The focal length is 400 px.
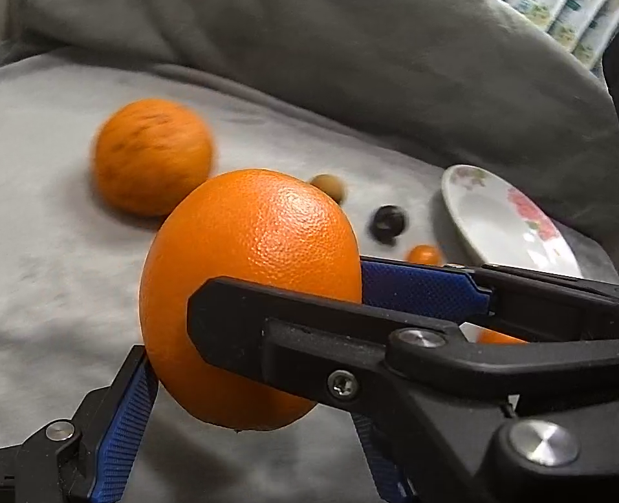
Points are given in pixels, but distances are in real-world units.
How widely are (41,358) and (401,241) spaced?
0.813ft

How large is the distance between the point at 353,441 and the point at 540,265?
29.1cm

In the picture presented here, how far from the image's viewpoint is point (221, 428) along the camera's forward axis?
153 mm

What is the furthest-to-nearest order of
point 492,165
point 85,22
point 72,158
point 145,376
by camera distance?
point 492,165, point 85,22, point 72,158, point 145,376

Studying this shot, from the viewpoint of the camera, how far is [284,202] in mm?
103

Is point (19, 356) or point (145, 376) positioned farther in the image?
point (19, 356)

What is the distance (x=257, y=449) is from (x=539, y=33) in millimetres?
433

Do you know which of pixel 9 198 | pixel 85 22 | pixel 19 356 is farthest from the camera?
pixel 85 22

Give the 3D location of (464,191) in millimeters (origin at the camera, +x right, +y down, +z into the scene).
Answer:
(150, -57, 359)

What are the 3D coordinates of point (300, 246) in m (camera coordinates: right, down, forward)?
(-0.002, -0.001, 0.098)

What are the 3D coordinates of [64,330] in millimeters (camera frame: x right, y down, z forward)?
(-107, 36, 149)

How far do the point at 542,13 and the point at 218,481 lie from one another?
667 millimetres

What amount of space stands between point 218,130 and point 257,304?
0.255m

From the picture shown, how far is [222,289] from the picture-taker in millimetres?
78

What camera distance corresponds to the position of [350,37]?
0.310 metres

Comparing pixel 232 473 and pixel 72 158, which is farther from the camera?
pixel 72 158

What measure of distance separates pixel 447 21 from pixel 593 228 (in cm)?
40.4

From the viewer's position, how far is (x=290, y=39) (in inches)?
12.30

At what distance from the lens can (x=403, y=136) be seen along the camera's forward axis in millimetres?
395

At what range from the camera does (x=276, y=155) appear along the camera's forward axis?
0.305 metres

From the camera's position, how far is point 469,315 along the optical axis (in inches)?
4.84

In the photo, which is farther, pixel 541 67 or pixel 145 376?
pixel 541 67

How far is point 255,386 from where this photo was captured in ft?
0.306
